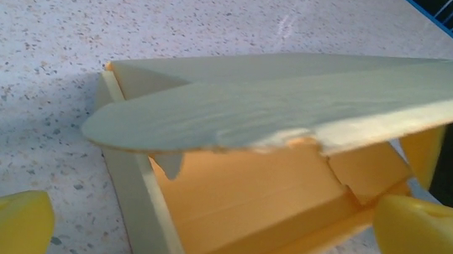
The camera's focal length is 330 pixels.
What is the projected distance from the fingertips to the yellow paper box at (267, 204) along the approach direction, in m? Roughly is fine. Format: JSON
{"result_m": 0.07}
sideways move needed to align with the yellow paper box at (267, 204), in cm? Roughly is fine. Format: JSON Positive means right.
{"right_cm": 3}
